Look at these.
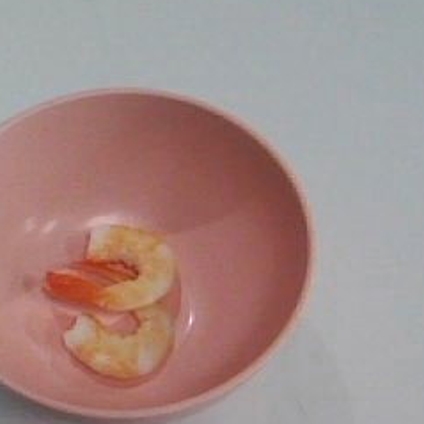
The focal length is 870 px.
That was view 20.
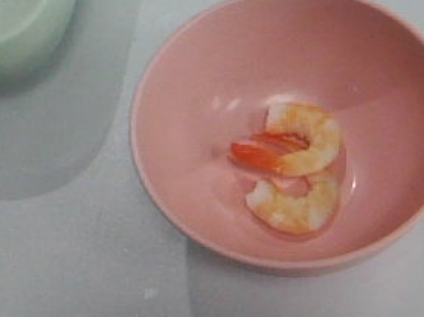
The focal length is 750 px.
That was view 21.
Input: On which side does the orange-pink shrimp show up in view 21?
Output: right
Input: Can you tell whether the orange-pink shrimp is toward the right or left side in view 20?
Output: left
